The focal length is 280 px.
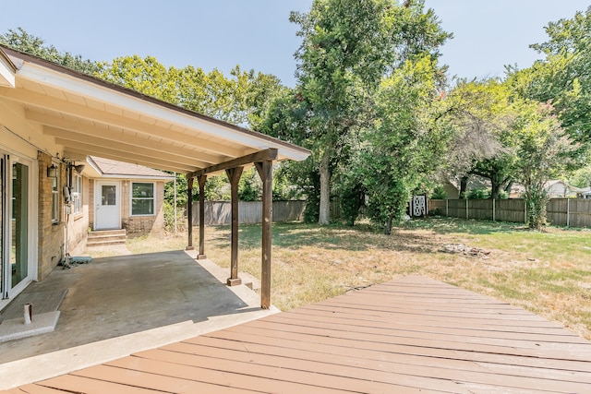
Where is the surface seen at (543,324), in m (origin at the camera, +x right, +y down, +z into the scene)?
(2.72, 1.40, 3.09)

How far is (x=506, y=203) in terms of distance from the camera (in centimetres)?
1608

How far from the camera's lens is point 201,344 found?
272cm

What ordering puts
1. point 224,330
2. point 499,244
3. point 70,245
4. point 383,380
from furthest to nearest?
1. point 499,244
2. point 70,245
3. point 224,330
4. point 383,380

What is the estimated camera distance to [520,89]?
58.1 ft

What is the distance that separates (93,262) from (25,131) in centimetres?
373

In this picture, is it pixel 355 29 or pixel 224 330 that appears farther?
pixel 355 29

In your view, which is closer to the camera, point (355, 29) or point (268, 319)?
point (268, 319)

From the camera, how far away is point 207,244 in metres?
10.1

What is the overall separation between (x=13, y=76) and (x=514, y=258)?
402 inches

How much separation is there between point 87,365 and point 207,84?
2033 centimetres

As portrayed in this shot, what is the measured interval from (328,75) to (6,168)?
12.1 meters

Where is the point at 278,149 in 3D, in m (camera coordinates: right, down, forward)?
(-0.23, -0.66, 3.88)

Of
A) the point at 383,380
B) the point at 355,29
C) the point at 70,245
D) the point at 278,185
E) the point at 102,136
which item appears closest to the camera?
the point at 383,380

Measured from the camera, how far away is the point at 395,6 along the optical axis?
13852 mm

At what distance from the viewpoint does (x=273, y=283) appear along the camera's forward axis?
18.6ft

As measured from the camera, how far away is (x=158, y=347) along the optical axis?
2.75 metres

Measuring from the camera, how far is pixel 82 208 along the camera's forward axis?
906cm

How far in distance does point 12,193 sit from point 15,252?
3.00 feet

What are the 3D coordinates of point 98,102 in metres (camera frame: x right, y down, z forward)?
(-1.96, -0.93, 2.80)

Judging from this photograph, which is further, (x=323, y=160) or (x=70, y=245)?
(x=323, y=160)

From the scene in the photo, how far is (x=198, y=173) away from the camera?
22.7 feet

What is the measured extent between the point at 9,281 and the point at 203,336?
123 inches
